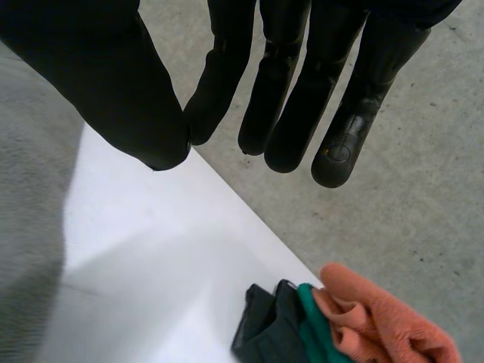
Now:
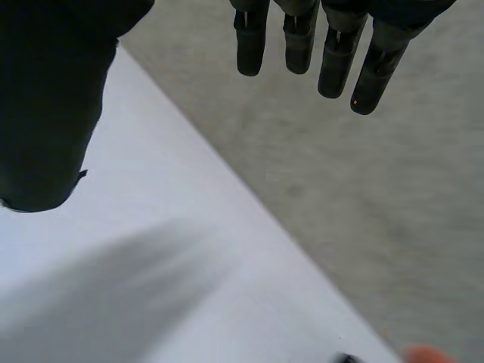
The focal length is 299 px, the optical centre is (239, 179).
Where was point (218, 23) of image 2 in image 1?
[178, 17]
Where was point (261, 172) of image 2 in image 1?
[221, 150]
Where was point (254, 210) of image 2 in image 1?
[216, 182]
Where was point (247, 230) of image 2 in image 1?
[211, 197]
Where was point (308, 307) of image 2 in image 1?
[261, 253]
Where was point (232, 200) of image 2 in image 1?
[197, 173]
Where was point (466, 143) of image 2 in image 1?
[379, 121]
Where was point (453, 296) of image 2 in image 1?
[371, 240]
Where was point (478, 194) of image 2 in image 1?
[388, 161]
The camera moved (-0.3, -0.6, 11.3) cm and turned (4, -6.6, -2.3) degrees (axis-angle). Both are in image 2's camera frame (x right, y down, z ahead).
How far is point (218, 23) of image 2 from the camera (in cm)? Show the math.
Same point in image 1: (178, 17)
Lens distortion: small
Corrected for the turn = (178, 17) rotated by (-4, 6.6, 2.3) degrees = (220, 44)
Disparity in y = 44 - 23 = 21 px
Pixels from centre = 44 - 179 = -135 px
Depth = (focal length * move down - pixels from centre * move ahead) / disparity = (299 * (-0.6) - (-135) * 11.3) / 21 = (-179.4 - (-1525.5)) / 21 = 1346.1 / 21 = 64.1 cm
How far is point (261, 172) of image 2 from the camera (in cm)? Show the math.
Same point in image 1: (221, 150)
Lens distortion: small
Corrected for the turn = (221, 150) rotated by (-4, 6.6, 2.3) degrees = (256, 171)
Disparity in x = 256 - 261 = -5 px, too small to triangulate
Depth by eye: about 63.2 cm
